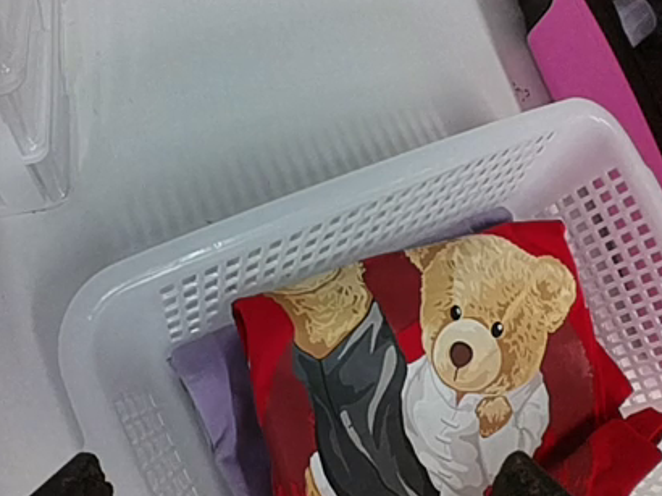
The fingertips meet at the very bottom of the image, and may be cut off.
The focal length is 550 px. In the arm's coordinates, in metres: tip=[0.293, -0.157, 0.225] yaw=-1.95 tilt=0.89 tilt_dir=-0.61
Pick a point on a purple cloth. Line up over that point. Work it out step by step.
Purple cloth: at (212, 367)
Where the gripper would land: (202, 451)
Gap right in the image ≈ 0.000 m
Gap up in the image ≈ 0.043 m
Image right, in the arm's axes = (cos(yaw), sin(yaw)) = (cos(-1.95), sin(-1.95)) = (-0.370, -0.929)
Image up, in the arm's axes = (-sin(yaw), cos(yaw)) = (0.929, -0.370)
Move = gap right × image right + gap up × image up = 0.000 × (-0.370, -0.929) + 0.043 × (0.929, -0.370) = (0.040, -0.016) m
Goal = tip + move = (0.293, -0.157) + (0.040, -0.016) = (0.333, -0.173) m
Distance to move = √(0.040² + (-0.016)²) = 0.043 m
Lined up to begin with (within 0.02 m)? 0.043 ≥ 0.02, so no
